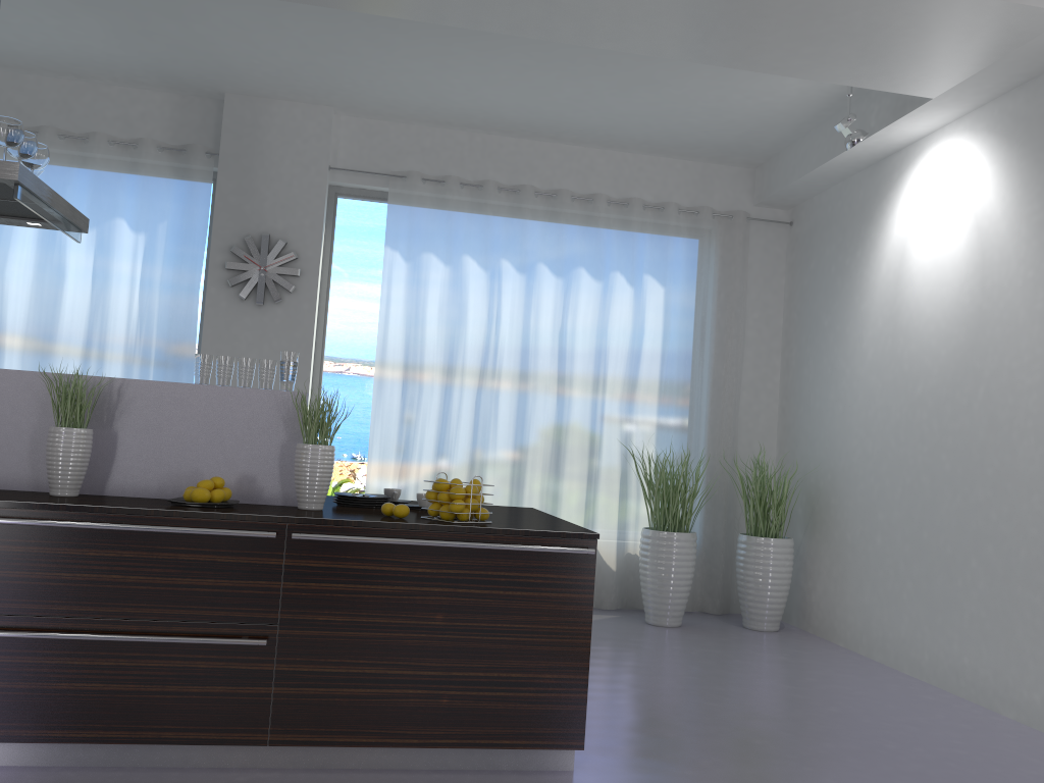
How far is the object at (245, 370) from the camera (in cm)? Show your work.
Edge pixels: (247, 357), (245, 387)
True span: about 11.9 cm
Span in pixels = sqrt((247 - 245)^2 + (387 - 357)^2) = 30 px
Focal length: about 900 px
Distance = focal length * true span / span in pixels = 900 * 11.9 / 30 = 357.0 cm
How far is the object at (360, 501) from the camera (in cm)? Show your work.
Edge pixels: (334, 500), (384, 502)
True span: about 21.2 cm
Span in pixels = sqrt((384 - 334)^2 + (502 - 500)^2) = 50 px
Distance = focal length * true span / span in pixels = 900 * 21.2 / 50 = 381.6 cm
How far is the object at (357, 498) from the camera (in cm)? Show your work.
Edge pixels: (333, 497), (387, 499)
True span: about 23.0 cm
Span in pixels = sqrt((387 - 333)^2 + (499 - 497)^2) = 54 px
Distance = focal length * true span / span in pixels = 900 * 23.0 / 54 = 383.3 cm
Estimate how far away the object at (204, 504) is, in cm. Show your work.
Edge pixels: (169, 499), (239, 503)
True span: about 25.2 cm
Span in pixels = sqrt((239 - 169)^2 + (503 - 499)^2) = 70 px
Distance = focal length * true span / span in pixels = 900 * 25.2 / 70 = 324.0 cm
